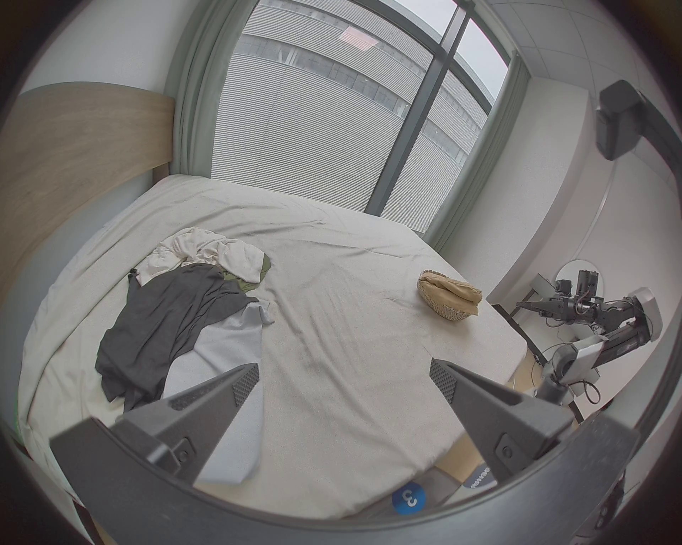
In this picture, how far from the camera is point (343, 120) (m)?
Its depth is about 1.108 m.
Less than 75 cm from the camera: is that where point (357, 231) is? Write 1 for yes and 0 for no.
0
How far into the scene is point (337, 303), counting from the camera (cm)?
It's roughly 51.6 cm from the lens.
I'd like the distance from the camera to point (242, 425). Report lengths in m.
It's 0.196 m away.
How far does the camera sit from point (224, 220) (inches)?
About 24.3 in from the camera.
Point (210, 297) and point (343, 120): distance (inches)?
roughly 56.7 in
